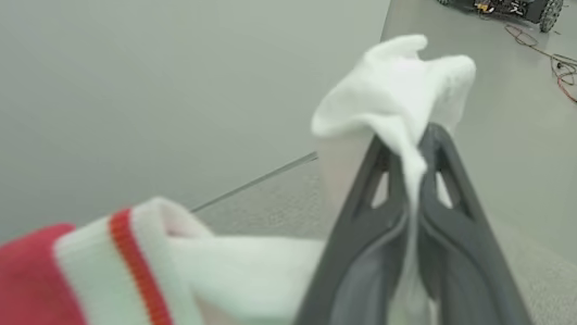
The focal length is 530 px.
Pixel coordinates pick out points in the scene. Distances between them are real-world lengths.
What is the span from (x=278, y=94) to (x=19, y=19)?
439mm

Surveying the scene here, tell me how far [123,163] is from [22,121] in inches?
6.18

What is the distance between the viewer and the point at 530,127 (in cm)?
160.8

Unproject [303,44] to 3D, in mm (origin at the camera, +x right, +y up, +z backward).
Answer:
(27, 204, -905)

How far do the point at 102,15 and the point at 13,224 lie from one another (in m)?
0.270

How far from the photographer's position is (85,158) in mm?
717

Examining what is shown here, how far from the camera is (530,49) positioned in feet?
7.404

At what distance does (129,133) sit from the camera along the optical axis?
74.3cm

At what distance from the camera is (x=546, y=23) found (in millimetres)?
2514

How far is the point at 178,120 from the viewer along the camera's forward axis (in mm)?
794

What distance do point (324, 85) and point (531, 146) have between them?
842 millimetres

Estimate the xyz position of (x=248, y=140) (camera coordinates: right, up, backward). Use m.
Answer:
(-0.065, 0.039, -0.937)

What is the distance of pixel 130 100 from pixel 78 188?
130mm

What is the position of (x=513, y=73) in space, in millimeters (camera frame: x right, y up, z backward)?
(888, 351, -1968)

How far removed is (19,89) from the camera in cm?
60.7

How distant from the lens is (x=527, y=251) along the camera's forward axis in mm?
512

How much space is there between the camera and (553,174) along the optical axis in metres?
1.392
